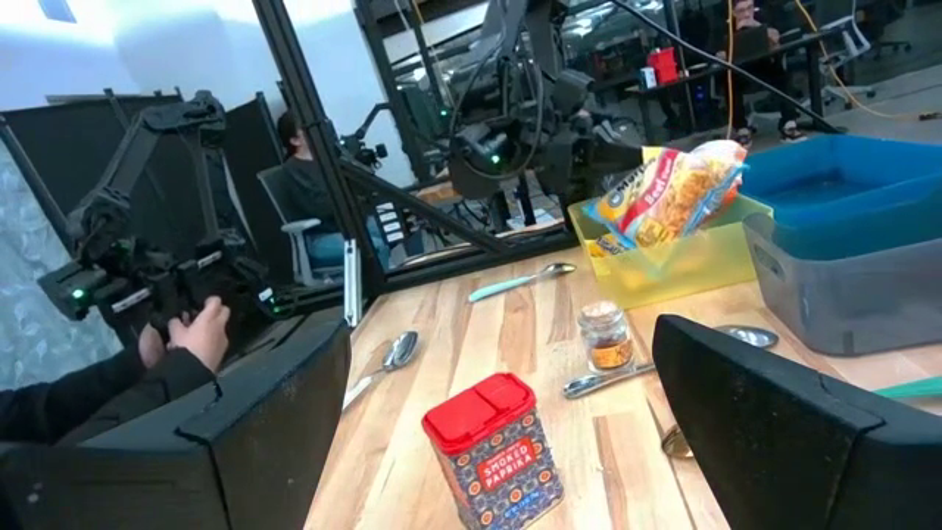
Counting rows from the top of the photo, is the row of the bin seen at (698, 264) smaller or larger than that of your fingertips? smaller
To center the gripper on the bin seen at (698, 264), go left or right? right
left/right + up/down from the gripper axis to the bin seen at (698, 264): right 224 mm and down 117 mm
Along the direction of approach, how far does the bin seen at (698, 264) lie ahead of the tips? around 362 mm
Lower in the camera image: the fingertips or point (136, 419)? point (136, 419)
